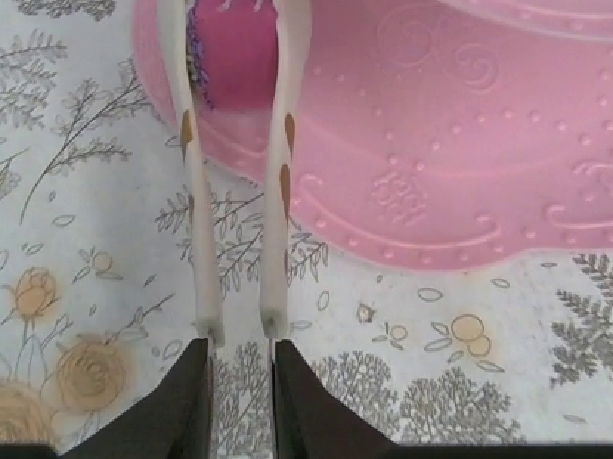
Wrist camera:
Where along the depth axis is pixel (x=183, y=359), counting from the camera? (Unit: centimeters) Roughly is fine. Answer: About 12 cm
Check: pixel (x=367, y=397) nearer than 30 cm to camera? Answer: Yes
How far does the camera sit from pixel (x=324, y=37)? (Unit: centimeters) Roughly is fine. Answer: About 25 cm
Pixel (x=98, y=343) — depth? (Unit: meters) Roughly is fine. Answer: About 0.24 m
